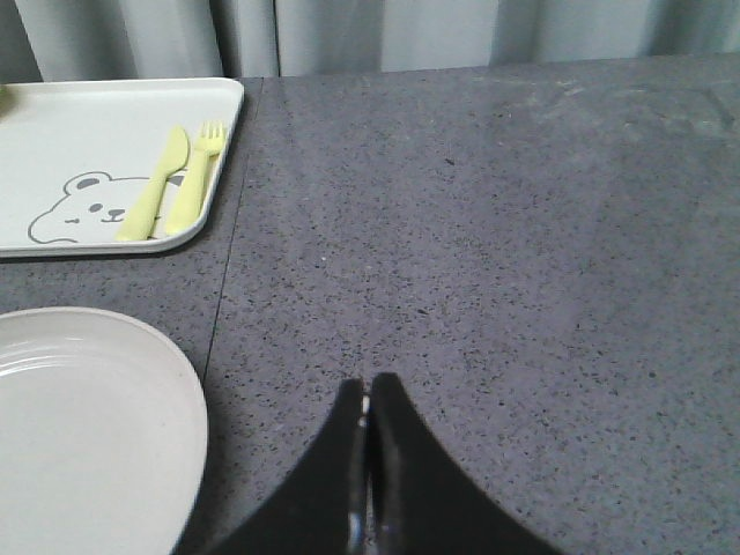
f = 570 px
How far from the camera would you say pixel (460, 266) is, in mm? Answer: 372
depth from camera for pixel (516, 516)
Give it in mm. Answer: 248
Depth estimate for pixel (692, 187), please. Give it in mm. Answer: 434
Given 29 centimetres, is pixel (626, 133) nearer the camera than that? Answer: No
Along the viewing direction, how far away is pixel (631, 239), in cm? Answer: 38.9
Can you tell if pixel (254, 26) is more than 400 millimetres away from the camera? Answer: Yes
